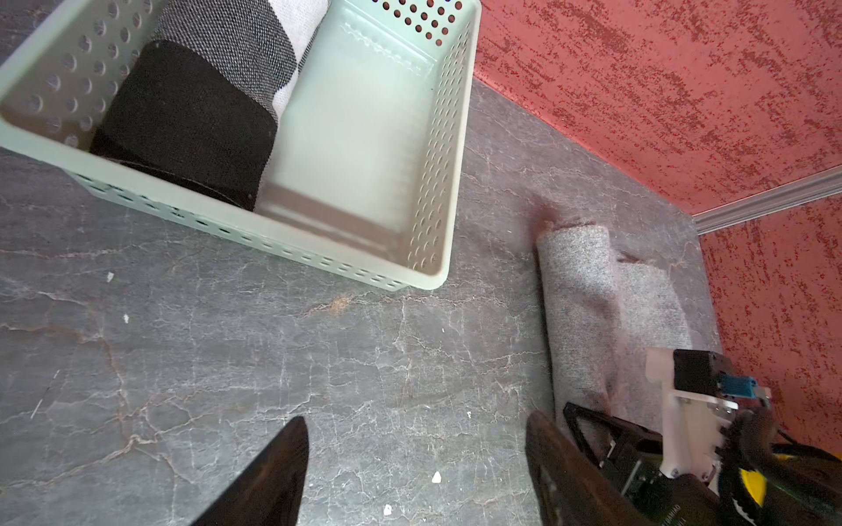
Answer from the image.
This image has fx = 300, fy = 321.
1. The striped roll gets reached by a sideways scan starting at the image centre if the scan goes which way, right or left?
left
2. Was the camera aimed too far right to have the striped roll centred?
yes
